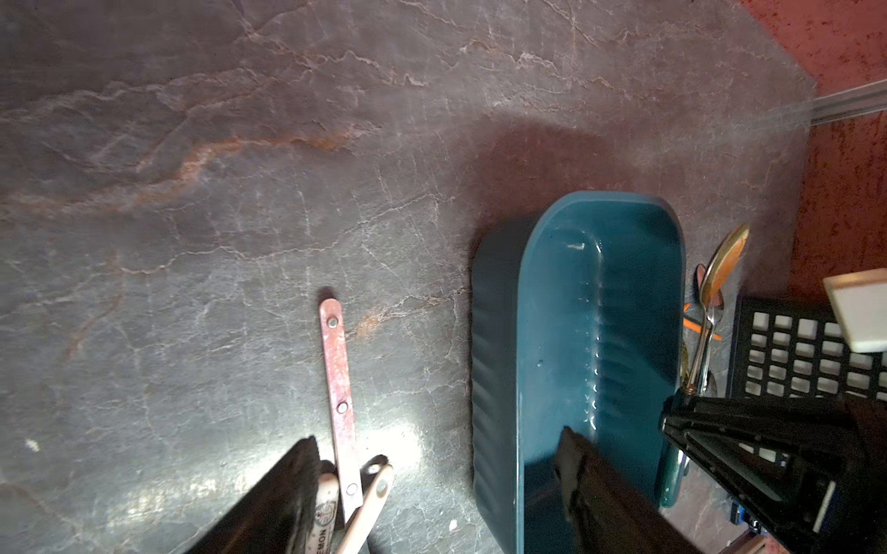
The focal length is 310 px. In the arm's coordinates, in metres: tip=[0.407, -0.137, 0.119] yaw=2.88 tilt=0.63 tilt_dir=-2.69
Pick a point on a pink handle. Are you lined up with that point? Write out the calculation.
Pink handle: pixel (338, 374)
Going straight down, the gripper lands at: (356, 353)
Error right in the picture ≈ -0.013 m
Error up in the picture ≈ -0.007 m
Picture right, in the arm's axes = (cos(yaw), sin(yaw)) = (cos(2.88), sin(2.88)) = (-0.966, 0.259)
Picture up, in the arm's axes = (-sin(yaw), cos(yaw)) = (-0.259, -0.966)
Move = error right × picture right + error up × picture up = -0.013 × (-0.966, 0.259) + (-0.007) × (-0.259, -0.966) = (0.014, 0.003) m
New position = tip + move = (0.407, -0.137) + (0.014, 0.003) = (0.421, -0.134) m
Distance to move = √(0.014² + 0.003²) = 0.014 m
Lined up (within 0.02 m)? 0.014 < 0.02, so yes
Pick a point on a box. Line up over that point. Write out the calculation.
Box: pixel (499, 365)
Going straight down, the gripper lands at: (356, 353)
Error right in the picture ≈ 0.072 m
Error up in the picture ≈ -0.006 m
Picture right, in the arm's axes = (cos(yaw), sin(yaw)) = (cos(2.88), sin(2.88)) = (-0.966, 0.259)
Picture up, in the arm's axes = (-sin(yaw), cos(yaw)) = (-0.259, -0.966)
Move = error right × picture right + error up × picture up = 0.072 × (-0.966, 0.259) + (-0.006) × (-0.259, -0.966) = (-0.068, 0.024) m
New position = tip + move = (0.407, -0.137) + (-0.068, 0.024) = (0.339, -0.113) m
Distance to move = √((-0.068)² + 0.024²) = 0.072 m
Lined up before the move (within 0.02 m)? 0.072 ≥ 0.02, so no
